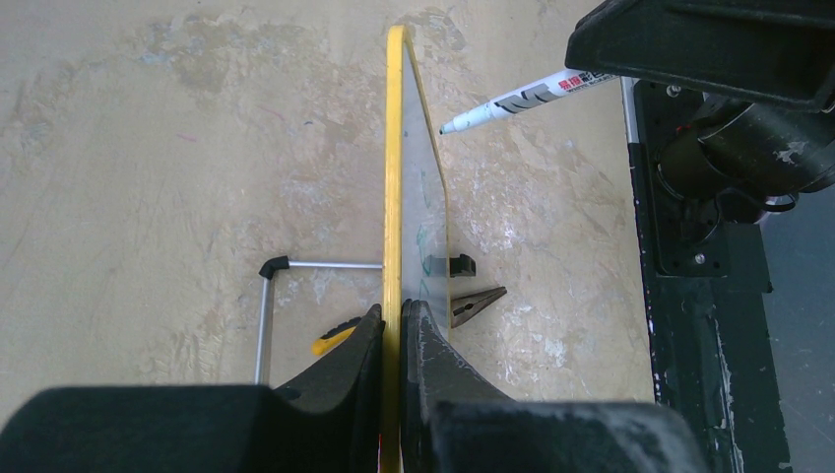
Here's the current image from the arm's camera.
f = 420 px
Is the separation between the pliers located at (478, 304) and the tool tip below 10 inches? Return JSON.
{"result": true}
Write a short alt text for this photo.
Robot gripper holding a yellow-edged board above a worn tabletop
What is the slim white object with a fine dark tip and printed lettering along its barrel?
It is a marker pen.
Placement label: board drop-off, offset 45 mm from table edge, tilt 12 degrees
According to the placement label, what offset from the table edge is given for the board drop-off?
45 mm
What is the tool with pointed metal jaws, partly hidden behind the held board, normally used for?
It is normally used for gripping, bending or pulling small things such as wire.
